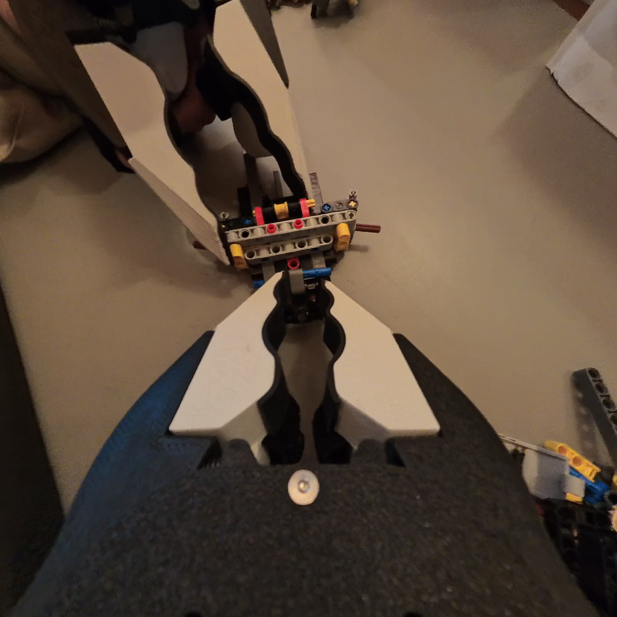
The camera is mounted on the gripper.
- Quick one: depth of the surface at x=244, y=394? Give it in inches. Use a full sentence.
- The surface at x=244, y=394 appears at a camera distance of 2.8 in.
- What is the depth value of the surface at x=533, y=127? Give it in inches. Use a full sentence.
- The distance between the lens and the surface at x=533, y=127 is 7.8 in.
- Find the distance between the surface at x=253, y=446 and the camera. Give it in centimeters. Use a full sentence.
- The surface at x=253, y=446 appears at a camera distance of 7.3 cm.
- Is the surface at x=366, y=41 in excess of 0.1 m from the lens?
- yes
